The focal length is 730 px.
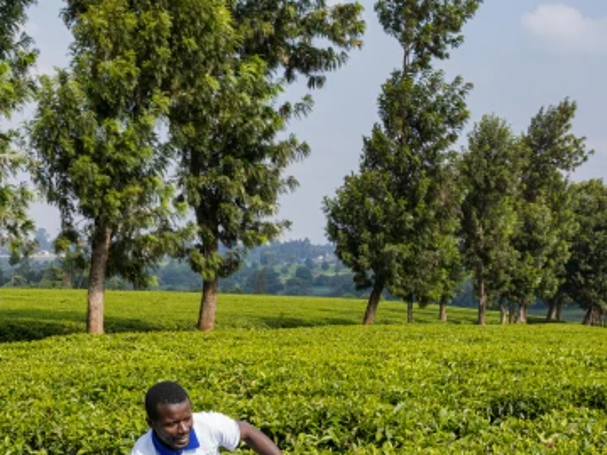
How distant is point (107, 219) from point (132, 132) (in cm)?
221

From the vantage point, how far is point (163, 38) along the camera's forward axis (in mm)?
18768

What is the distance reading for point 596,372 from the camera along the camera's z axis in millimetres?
10904

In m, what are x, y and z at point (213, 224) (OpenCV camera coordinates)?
(-2.70, -0.08, 21.70)

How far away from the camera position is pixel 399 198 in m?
27.5

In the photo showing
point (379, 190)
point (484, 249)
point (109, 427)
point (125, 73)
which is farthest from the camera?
point (484, 249)

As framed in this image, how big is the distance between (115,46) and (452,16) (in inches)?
553

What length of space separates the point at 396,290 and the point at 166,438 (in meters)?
24.1

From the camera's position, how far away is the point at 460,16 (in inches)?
1092

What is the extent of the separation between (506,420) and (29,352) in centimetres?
874

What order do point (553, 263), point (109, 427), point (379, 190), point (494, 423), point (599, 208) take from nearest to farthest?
point (109, 427) → point (494, 423) → point (379, 190) → point (553, 263) → point (599, 208)

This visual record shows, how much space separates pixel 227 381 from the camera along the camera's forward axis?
986 cm

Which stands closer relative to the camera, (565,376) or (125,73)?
(565,376)

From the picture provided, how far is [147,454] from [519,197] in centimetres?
3720

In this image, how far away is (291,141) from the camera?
22443 mm

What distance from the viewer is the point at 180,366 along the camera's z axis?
10.7 m

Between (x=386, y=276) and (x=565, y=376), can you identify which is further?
(x=386, y=276)

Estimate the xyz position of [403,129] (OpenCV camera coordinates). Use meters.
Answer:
(3.56, -3.52, 27.68)

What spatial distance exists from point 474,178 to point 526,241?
22.2ft

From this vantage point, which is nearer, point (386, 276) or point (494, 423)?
point (494, 423)

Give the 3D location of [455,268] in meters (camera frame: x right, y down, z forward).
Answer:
(6.26, 1.76, 31.30)

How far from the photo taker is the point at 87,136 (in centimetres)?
1717

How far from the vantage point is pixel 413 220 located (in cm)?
2713
